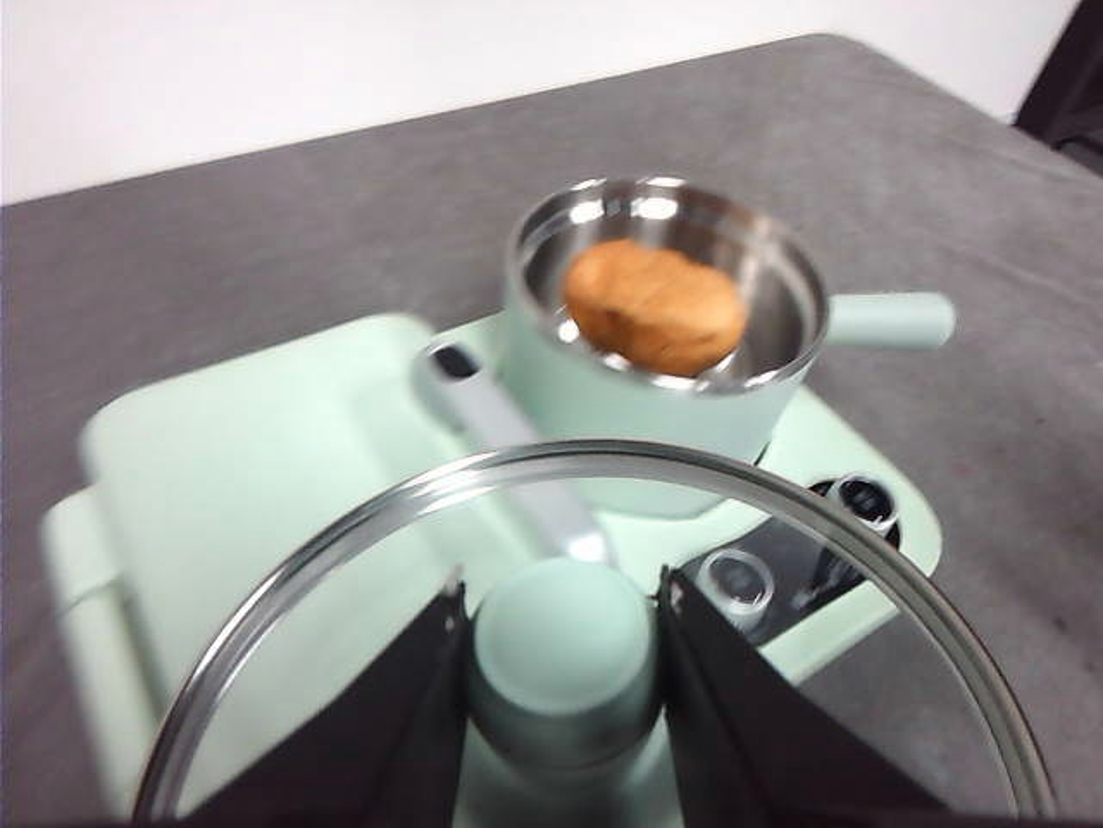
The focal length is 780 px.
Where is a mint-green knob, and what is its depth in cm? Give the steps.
Position in the image: (560, 677)
Edges: (562, 559), (562, 768)
Size in the image = 768 - 559 = 209 px
Real size: about 3.0 cm
Depth = focal length * real size / size in the image = 780 * 3.0 / 209 = 11.2 cm
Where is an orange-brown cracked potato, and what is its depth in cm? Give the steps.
Position in the image: (652, 306)
Edges: (569, 269), (737, 344)
Size in the image = sqrt((737 - 569)^2 + (344 - 269)^2) = 184 px
Real size: about 9.2 cm
Depth = focal length * real size / size in the image = 780 * 9.2 / 184 = 39.0 cm
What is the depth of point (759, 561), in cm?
35.4
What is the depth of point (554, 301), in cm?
41.2
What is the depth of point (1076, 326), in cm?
62.4
